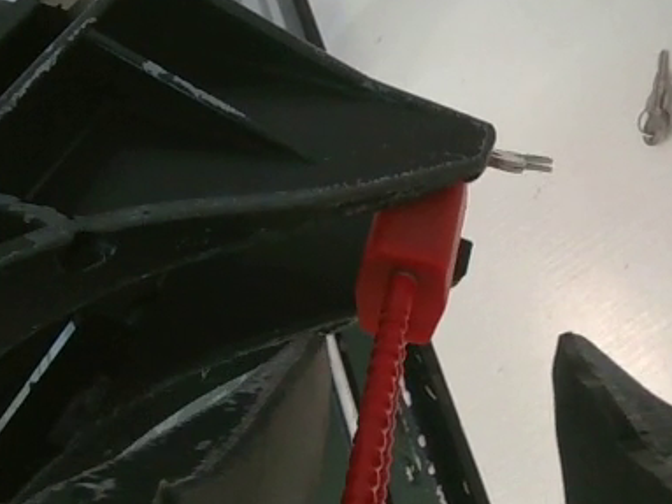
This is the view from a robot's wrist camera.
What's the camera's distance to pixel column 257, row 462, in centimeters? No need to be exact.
9

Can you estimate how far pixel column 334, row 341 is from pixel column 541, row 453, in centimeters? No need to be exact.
19

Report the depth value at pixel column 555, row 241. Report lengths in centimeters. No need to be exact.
40

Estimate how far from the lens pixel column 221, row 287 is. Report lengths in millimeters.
180

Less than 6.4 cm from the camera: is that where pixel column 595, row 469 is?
No.

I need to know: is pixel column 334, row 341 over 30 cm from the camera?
Yes.

